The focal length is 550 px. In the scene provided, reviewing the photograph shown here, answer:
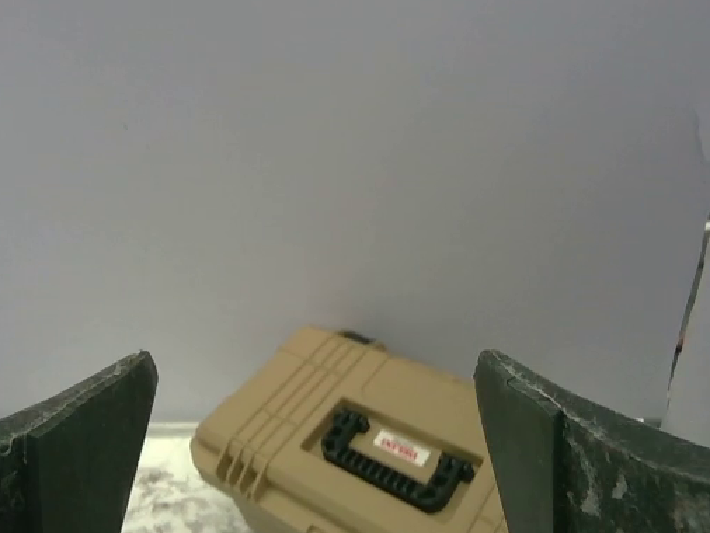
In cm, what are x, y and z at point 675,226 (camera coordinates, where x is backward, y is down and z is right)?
(-63.0, -4.4, 36.0)

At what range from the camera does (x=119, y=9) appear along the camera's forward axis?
0.55 metres

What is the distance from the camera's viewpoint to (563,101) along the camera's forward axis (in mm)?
563

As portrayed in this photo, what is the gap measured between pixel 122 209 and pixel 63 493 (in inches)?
25.12

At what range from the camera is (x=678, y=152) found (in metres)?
0.58

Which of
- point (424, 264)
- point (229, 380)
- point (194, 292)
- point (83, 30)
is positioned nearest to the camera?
point (83, 30)

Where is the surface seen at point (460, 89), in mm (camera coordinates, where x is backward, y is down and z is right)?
(-564, -178, 106)

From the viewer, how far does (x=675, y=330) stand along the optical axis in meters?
0.71

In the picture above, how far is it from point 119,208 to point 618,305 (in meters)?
0.64

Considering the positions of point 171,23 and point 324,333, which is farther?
point 324,333

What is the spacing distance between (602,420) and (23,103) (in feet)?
2.28

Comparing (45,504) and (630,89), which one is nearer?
(45,504)

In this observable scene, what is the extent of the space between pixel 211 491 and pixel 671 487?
2.685 ft

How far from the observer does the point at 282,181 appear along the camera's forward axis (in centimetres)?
63.9

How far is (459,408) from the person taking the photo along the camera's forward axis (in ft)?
1.88

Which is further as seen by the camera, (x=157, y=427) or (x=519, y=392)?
(x=157, y=427)

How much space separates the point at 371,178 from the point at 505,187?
15.0 centimetres

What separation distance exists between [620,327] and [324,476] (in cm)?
43.8

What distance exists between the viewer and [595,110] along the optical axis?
56.5 centimetres

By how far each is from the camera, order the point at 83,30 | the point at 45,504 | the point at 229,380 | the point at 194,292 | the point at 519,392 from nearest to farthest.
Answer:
the point at 45,504 → the point at 519,392 → the point at 83,30 → the point at 194,292 → the point at 229,380

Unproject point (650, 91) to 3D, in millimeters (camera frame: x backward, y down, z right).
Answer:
(-550, -170, 287)

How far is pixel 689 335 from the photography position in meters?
0.69

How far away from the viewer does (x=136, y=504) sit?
778 millimetres
